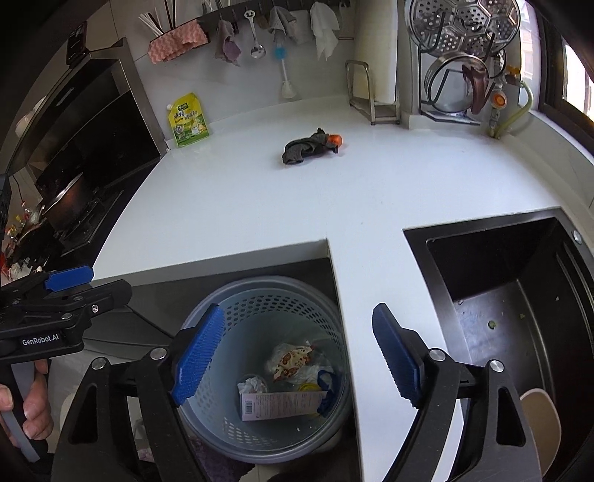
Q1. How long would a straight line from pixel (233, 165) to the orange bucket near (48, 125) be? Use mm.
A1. Not found

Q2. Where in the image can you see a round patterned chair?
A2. Round patterned chair not found

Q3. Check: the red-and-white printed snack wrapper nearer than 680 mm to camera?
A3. Yes

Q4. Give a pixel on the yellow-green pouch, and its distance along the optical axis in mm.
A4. (187, 121), 609 mm

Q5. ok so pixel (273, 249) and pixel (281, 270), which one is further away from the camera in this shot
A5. pixel (281, 270)

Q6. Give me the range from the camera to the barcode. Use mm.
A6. 328

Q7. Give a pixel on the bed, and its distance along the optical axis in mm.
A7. Not in the image

